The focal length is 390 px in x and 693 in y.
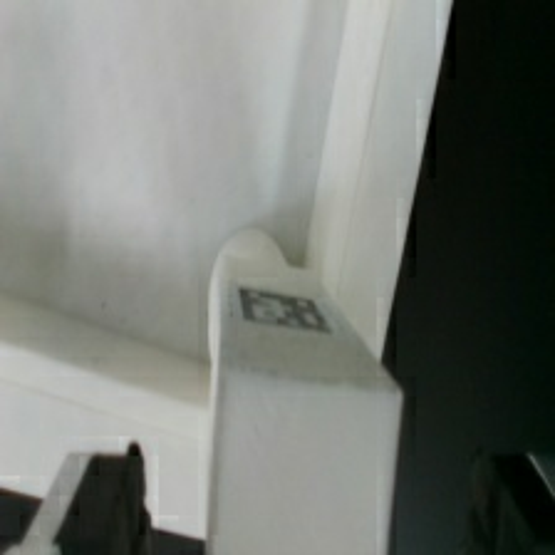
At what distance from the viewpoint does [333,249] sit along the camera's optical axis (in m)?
0.134

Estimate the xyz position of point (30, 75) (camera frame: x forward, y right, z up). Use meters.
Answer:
(0.132, -0.084, 0.037)

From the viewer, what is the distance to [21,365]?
0.120 metres

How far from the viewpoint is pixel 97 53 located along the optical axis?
0.135 meters

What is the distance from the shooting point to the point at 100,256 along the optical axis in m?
0.144

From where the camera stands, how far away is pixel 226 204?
0.150 metres

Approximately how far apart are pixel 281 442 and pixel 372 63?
3.51 inches

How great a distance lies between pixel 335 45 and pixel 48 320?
0.118 meters

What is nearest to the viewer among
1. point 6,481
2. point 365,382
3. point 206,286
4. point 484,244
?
point 365,382

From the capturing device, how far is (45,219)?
13.9 cm

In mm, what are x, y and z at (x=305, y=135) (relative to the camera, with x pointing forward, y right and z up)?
(153, 10, 30)

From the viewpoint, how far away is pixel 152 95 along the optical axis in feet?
0.460

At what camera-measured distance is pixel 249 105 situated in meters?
0.147

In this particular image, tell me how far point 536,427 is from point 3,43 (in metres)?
0.247

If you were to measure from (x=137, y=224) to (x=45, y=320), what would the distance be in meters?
0.036

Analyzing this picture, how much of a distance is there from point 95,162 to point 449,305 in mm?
151

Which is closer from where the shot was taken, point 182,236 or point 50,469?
point 50,469

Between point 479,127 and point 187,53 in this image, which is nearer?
point 187,53

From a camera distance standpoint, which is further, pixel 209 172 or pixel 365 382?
pixel 209 172

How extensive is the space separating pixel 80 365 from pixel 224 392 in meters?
0.082

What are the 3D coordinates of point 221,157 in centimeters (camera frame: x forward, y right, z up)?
(14.8, -2.3, 2.5)

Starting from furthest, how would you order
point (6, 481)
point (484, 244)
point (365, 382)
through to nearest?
point (484, 244), point (6, 481), point (365, 382)

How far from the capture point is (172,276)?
0.149 meters
